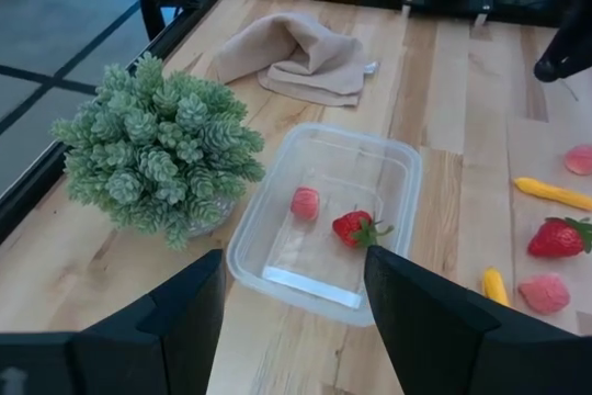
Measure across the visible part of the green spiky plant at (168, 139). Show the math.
Real size ≈ 12.8 cm
Endpoints: (102, 210), (220, 84)
Apparent size = √((220 − 102)² + (210 − 84)²) = 173 px
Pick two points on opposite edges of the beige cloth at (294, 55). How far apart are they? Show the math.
Real size ≈ 17.5 cm
Endpoints: (228, 41), (363, 70)
Apparent size = √((363 − 228)² + (70 − 41)²) = 138 px
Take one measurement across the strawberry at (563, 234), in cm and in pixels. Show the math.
Real size ≈ 3.1 cm
Endpoints: (563, 218), (563, 257)
Apparent size = 257 − 218 = 39 px
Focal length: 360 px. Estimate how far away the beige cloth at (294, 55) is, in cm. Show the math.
Distance from the camera = focal length × real size ÷ apparent size = 360 × 17.5 ÷ 138 = 45.7 cm
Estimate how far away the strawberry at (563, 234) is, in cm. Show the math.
Distance from the camera = focal length × real size ÷ apparent size = 360 × 3.1 ÷ 39 = 28.6 cm
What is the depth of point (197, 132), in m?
0.24
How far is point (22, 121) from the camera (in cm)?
183.6
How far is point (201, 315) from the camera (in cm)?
7.8
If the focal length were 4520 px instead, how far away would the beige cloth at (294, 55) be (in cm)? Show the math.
Distance from the camera = focal length × real size ÷ apparent size = 4520 × 17.5 ÷ 138 = 573.2 cm
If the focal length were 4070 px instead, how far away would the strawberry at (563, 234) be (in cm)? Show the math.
Distance from the camera = focal length × real size ÷ apparent size = 4070 × 3.1 ÷ 39 = 323.5 cm
